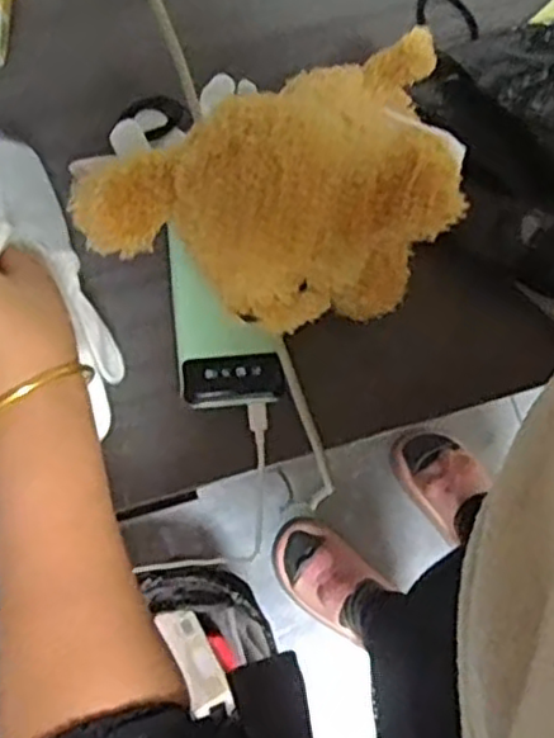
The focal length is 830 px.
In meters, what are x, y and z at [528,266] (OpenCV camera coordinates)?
(0.163, -0.066, 0.550)

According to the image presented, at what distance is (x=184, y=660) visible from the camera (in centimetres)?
113.9

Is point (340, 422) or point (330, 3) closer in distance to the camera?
point (340, 422)

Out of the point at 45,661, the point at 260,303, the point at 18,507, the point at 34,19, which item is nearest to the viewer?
the point at 45,661

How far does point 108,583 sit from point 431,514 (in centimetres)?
106.3

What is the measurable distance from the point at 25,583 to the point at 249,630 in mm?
828

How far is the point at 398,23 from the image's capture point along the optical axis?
636mm

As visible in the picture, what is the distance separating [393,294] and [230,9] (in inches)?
10.62

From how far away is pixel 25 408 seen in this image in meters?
0.353

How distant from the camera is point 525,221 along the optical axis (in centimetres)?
53.6

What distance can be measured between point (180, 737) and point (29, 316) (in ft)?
0.617

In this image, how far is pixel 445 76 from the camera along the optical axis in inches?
22.76

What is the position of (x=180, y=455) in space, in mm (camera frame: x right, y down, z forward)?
(-64, 58, 545)

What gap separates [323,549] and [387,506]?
133 mm

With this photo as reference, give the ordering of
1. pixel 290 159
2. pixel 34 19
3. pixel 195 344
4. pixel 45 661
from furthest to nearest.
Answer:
pixel 34 19 > pixel 195 344 > pixel 290 159 > pixel 45 661

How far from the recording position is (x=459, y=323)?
0.564 metres

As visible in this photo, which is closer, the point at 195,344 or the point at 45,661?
the point at 45,661

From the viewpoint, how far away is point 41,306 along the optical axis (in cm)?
37.4

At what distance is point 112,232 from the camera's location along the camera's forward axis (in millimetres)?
413

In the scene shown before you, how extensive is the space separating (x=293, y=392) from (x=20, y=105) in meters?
0.292

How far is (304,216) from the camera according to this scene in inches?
15.06

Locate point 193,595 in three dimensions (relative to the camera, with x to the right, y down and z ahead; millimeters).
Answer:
(-112, 302, 1103)
